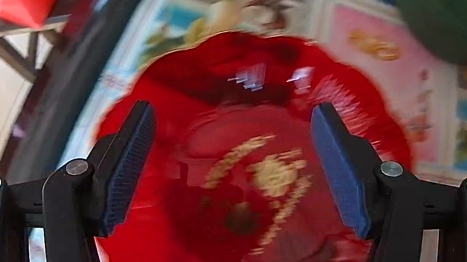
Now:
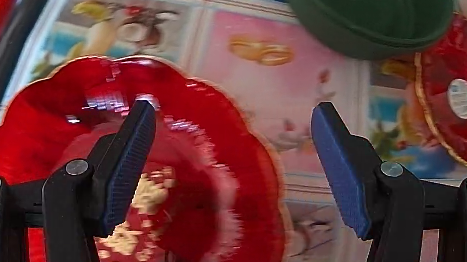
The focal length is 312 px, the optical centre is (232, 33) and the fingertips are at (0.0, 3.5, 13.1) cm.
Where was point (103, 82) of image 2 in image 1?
[251, 57]
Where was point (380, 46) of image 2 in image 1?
out of view
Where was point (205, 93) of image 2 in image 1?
[352, 77]
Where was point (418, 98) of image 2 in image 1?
out of view
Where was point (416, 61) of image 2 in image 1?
out of view
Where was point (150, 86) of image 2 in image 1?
[298, 66]
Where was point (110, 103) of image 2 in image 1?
[254, 80]
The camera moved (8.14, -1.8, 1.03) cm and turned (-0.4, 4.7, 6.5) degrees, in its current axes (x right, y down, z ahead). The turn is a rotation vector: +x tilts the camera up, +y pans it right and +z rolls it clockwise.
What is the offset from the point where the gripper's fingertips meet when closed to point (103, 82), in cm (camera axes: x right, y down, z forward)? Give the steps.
Same point in image 1: (251, 57)
Lens distortion: too large to triangulate
Depth by eye ≈ 19.2 cm
Right of the camera ≈ -8.5 cm
Down from the camera ≈ 3.2 cm
From the fingertips = (right, down, depth) - fingertips = (-8.5, 3.2, 19.2) - (0.0, 3.5, 13.1) = (-8.5, -0.3, 6.1) cm
Between the fingers? no
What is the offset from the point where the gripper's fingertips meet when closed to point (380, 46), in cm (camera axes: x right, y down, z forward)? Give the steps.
Same point in image 1: out of view, so can't triangulate
Depth by eye ≈ 19.5 cm
Right of the camera ≈ 10.1 cm
Down from the camera ≈ 0.9 cm
From the fingertips = (right, down, depth) - fingertips = (10.1, 0.9, 19.5) - (0.0, 3.5, 13.1) = (10.1, -2.6, 6.4) cm
Between the fingers? no
